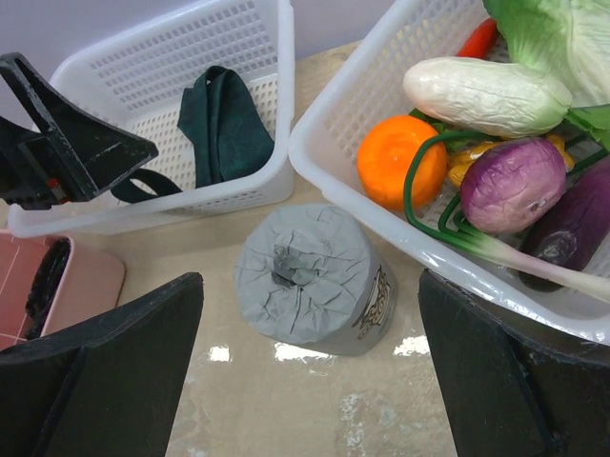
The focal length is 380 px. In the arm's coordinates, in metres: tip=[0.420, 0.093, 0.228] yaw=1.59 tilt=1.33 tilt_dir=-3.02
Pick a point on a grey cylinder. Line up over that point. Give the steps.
Grey cylinder: pixel (316, 289)
Where the gripper would land: (398, 348)
Gap right in the picture ~ -0.031 m
Gap up in the picture ~ 0.024 m
Picture right, in the arm's axes = (cos(yaw), sin(yaw)) = (cos(1.59), sin(1.59)) = (-0.019, 1.000)
Picture up, in the arm's axes = (-sin(yaw), cos(yaw)) = (-1.000, -0.019)
Move = gap right * picture right + gap up * picture up = -0.031 * (-0.019, 1.000) + 0.024 * (-1.000, -0.019) = (-0.023, -0.031) m
Target = tip + move = (0.420, 0.093) + (-0.023, -0.031) = (0.397, 0.062) m
Length of the move = sqrt((-0.023)**2 + (-0.031)**2) = 0.039 m
Already lined up (within 0.02 m)? 0.039 >= 0.02, so no
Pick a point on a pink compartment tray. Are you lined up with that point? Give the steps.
Pink compartment tray: pixel (93, 275)
Where the gripper would land: (398, 348)
Gap right in the picture ~ -0.321 m
Gap up in the picture ~ 0.086 m
Picture right, in the arm's axes = (cos(yaw), sin(yaw)) = (cos(1.59), sin(1.59)) = (-0.019, 1.000)
Picture up, in the arm's axes = (-sin(yaw), cos(yaw)) = (-1.000, -0.019)
Move = gap right * picture right + gap up * picture up = -0.321 * (-0.019, 1.000) + 0.086 * (-1.000, -0.019) = (-0.080, -0.323) m
Target = tip + move = (0.420, 0.093) + (-0.080, -0.323) = (0.340, -0.230) m
Length of the move = sqrt((-0.080)**2 + (-0.323)**2) = 0.333 m
Lined up (within 0.02 m)? 0.333 >= 0.02, so no
